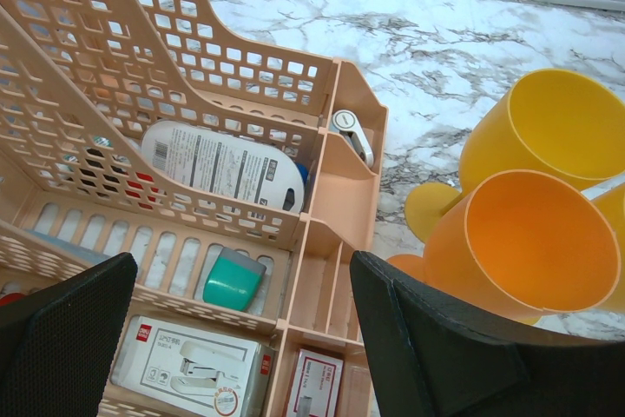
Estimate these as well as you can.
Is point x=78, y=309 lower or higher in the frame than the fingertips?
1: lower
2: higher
1

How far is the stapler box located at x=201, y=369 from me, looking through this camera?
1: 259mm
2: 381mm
1

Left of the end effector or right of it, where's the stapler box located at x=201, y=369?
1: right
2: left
2

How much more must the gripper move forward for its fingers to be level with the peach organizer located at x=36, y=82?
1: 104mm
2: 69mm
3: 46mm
1

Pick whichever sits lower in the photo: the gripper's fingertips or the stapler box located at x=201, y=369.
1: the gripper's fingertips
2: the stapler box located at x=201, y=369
2

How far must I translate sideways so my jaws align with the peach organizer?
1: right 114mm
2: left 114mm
2

